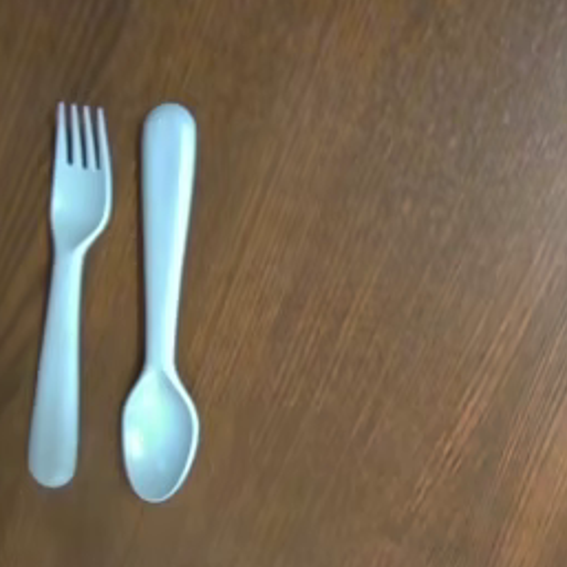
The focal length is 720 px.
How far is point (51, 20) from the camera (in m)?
0.289
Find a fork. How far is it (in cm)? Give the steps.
Position in the image: (82, 188)
Edge pixels: (56, 487), (88, 109)
Size in pixels = sqrt((88 - 56)^2 + (487 - 109)^2) = 379 px
Actual size: about 16.1 cm
Depth = focal length * actual size / size in pixels = 720 * 16.1 / 379 = 30.6 cm
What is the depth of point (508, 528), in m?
0.297
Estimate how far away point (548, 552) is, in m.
0.296
